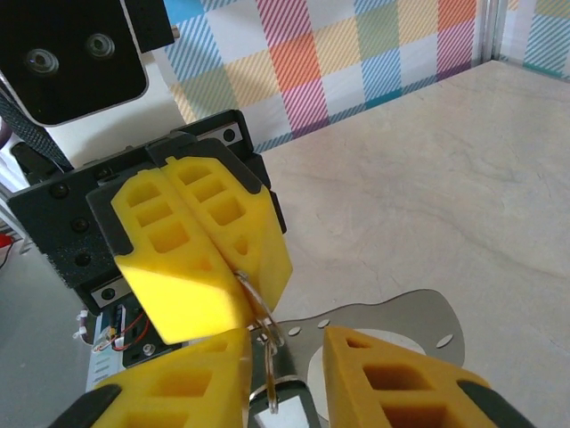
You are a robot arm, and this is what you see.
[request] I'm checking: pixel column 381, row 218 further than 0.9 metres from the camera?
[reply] No
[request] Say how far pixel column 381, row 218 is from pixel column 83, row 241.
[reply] About 0.401 metres, straight-line.
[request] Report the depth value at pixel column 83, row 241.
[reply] It's roughly 0.137 metres from the lens.
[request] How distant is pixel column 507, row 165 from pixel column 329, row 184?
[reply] Best guess: 0.252 metres.
